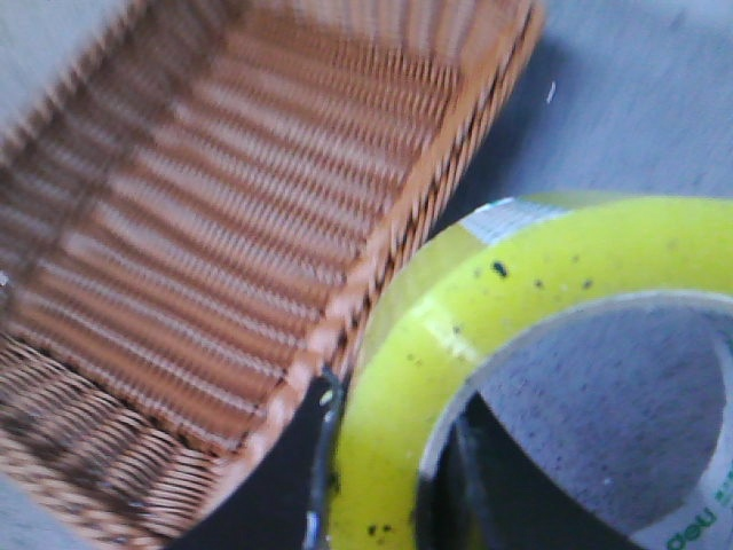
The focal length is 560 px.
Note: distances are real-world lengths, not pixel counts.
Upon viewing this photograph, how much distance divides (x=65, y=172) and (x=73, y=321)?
0.092 meters

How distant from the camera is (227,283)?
12.71 inches

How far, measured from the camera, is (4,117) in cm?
41.4

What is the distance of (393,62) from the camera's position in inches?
14.45

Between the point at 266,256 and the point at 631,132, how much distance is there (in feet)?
0.754

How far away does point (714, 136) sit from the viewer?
0.330 meters

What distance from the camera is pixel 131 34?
1.160 feet

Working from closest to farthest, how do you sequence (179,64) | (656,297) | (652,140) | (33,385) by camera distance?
1. (656,297)
2. (33,385)
3. (652,140)
4. (179,64)

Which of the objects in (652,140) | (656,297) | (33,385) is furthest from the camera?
(652,140)

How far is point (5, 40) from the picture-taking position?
0.447m

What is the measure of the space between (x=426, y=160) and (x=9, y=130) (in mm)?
237

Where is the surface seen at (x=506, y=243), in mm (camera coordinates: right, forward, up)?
(18, 74, 3)

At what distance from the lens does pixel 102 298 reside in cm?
33.1

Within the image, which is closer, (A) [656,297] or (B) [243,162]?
(A) [656,297]

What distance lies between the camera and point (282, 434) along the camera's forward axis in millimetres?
90

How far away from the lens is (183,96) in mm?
381

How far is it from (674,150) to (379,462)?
320 mm

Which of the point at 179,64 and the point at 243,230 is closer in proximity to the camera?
the point at 243,230

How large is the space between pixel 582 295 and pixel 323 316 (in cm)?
24.1

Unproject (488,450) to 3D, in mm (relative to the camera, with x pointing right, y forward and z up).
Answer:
(17, 83, -28)

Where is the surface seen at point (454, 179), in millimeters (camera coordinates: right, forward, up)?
(41, 276, 41)

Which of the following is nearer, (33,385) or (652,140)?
(33,385)

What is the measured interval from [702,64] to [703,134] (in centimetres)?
5.3
